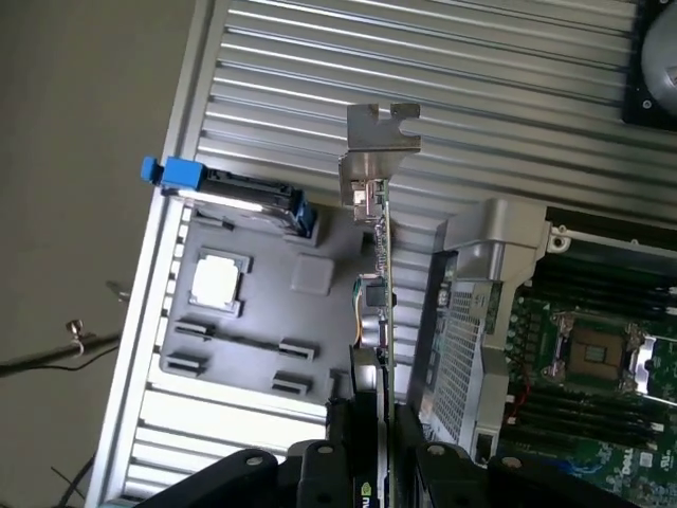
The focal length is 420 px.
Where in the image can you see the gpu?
(371, 296)

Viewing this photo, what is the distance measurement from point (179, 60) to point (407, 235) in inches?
49.18

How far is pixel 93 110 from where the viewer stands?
4.444 feet

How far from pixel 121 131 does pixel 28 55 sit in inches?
16.73

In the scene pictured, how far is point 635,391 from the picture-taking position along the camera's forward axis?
1.356 feet

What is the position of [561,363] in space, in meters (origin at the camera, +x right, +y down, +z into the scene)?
(0.227, 0.106, 0.420)

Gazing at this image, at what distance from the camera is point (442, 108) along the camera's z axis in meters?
0.46

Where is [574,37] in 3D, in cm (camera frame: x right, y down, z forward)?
(26.6, -24.8, 46.1)

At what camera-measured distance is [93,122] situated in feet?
4.43

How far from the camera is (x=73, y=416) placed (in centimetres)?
128.5

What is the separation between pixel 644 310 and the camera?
423mm

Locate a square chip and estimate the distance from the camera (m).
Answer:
[216,284], 0.427 m

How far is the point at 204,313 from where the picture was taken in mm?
435

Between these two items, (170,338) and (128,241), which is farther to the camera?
(128,241)

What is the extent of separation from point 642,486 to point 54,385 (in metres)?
1.50

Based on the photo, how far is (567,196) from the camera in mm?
454

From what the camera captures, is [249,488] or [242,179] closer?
[249,488]

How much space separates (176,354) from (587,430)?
42.5 cm

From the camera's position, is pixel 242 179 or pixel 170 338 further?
pixel 170 338
